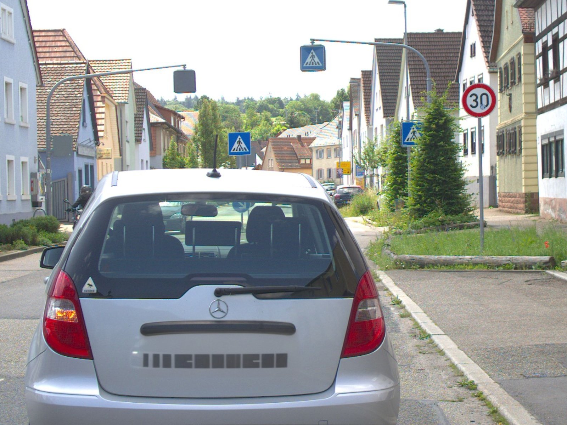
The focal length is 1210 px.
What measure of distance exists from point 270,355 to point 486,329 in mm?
7468

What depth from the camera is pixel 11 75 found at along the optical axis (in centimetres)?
3886

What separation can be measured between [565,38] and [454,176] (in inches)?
216

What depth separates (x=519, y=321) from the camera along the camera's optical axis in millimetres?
13104

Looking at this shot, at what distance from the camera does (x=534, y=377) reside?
31.0 ft

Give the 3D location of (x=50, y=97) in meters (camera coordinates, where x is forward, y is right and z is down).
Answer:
(51.60, -9.93, -4.87)

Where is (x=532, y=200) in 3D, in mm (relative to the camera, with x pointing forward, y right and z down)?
(44355, 9089, -414)

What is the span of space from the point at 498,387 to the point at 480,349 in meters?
1.92

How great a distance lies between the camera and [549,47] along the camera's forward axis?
1560 inches

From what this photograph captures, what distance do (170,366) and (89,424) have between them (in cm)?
43

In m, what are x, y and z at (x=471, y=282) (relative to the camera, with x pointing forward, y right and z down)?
(18.09, 2.80, 1.03)

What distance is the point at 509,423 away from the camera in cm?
791

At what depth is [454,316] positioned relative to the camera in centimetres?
1384

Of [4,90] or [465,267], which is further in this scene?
[4,90]

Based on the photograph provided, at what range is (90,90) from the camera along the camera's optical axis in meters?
51.8

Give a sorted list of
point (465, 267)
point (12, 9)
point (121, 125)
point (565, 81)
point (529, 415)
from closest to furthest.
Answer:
1. point (529, 415)
2. point (465, 267)
3. point (565, 81)
4. point (12, 9)
5. point (121, 125)

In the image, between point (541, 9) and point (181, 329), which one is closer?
point (181, 329)

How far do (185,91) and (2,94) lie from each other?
27.6ft

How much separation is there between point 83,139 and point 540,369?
3540 cm

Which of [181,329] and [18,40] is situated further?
[18,40]

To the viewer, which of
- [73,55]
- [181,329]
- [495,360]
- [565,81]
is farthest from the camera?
[73,55]

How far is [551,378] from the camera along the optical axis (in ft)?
30.9

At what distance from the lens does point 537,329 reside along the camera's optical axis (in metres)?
12.4
